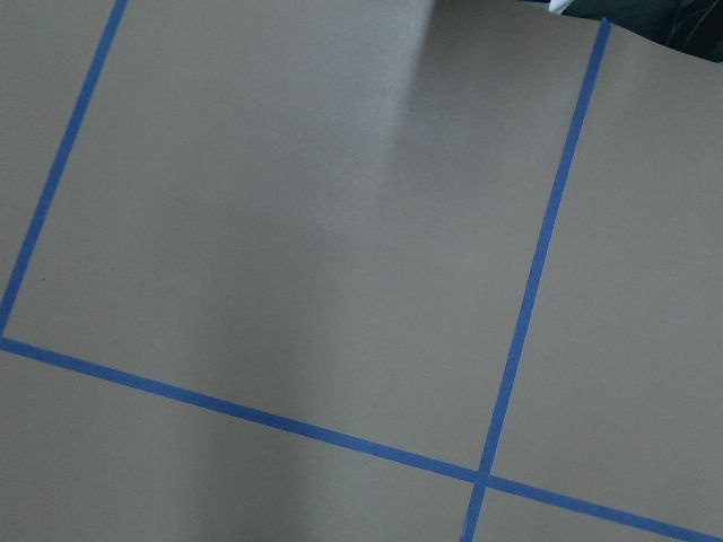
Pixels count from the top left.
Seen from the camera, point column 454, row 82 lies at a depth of 0.45 metres.
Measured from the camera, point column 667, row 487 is 0.42 metres away.
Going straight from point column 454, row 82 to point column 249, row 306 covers 0.26 metres.
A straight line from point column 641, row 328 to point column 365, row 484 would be 0.26 metres long.
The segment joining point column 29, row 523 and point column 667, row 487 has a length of 0.50 metres.
